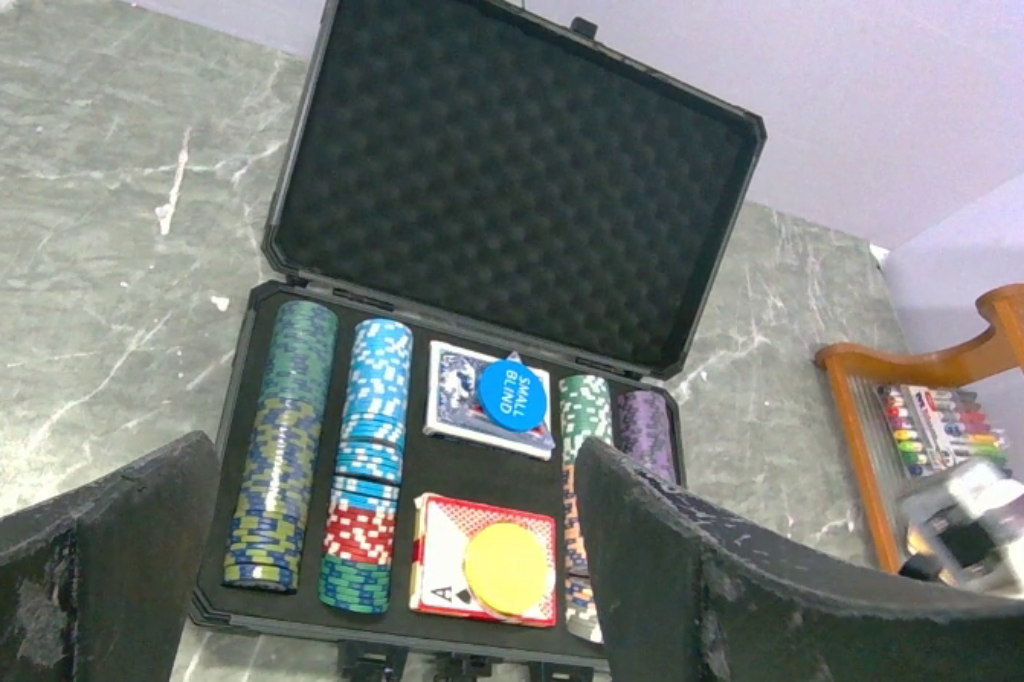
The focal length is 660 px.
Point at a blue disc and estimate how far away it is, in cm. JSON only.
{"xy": [510, 388], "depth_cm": 43.1}
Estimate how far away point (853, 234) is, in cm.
83.8
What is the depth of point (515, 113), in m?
0.458
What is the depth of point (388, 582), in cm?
36.6
